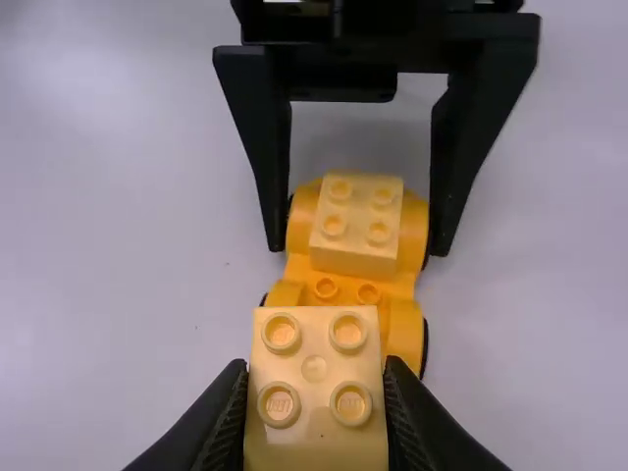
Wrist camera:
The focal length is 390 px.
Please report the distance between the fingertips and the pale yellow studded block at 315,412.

Around 1.0 centimeters

